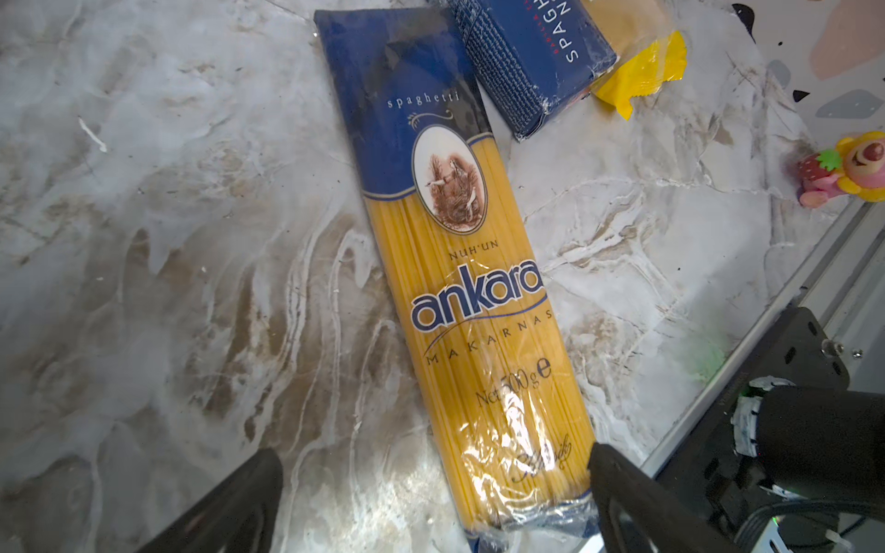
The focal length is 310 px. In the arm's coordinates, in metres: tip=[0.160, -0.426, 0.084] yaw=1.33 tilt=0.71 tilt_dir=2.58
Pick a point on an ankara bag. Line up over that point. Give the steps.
Ankara bag: pixel (469, 296)
Where the gripper would land: (397, 423)
Error right in the picture ≈ 0.030 m
Error up in the picture ≈ 0.059 m
Picture right, in the arm's axes = (cos(yaw), sin(yaw)) = (cos(1.33), sin(1.33)) = (0.238, 0.971)
Picture up, in the arm's axes = (-sin(yaw), cos(yaw)) = (-0.971, 0.238)
Move = error right × picture right + error up × picture up = 0.030 × (0.238, 0.971) + 0.059 × (-0.971, 0.238) = (-0.050, 0.043) m
Target = tip + move = (0.160, -0.426) + (-0.050, 0.043) = (0.110, -0.383) m
Length of the move = √((-0.050)² + 0.043²) = 0.066 m
Already lined up (within 0.02 m)? 0.066 ≥ 0.02, so no
